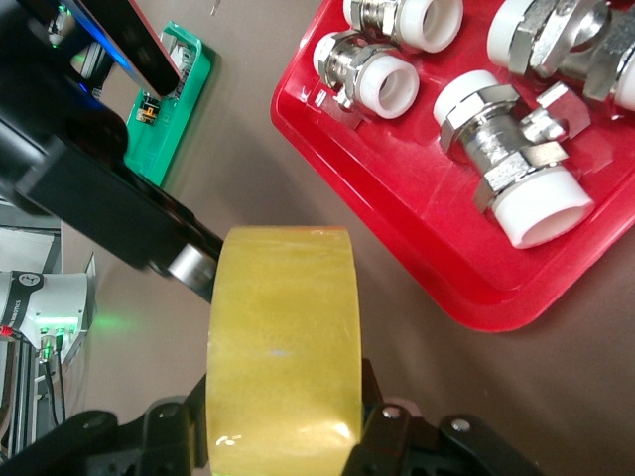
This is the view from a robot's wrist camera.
distance the roll at column 282, row 342 and point column 548, row 354
Give it in centimetres.
16.3 cm.
Would you say point column 145, row 342 lies more than 90 cm from where the camera is? Reply YES or NO.
NO.
Say the depth of the roll at column 282, row 342. Give it in centimetres.
11.9 cm.
Distance from point column 360, row 24 to point column 618, row 422, in centimetres?
31.0 cm.
Determine the distance from point column 491, row 406 to point column 145, row 342. Give it in centimetres.
54.2 cm.
Can you see whether point column 402, row 327 or point column 618, row 422 is farther from the camera?
Point column 402, row 327.
what is the distance from camera to point column 295, row 176 minus the distance to point column 491, row 406
Give it in centimetres.
18.0 cm.
Between point column 548, row 354 and point column 360, row 24, which is nearer the lens?
Point column 548, row 354.
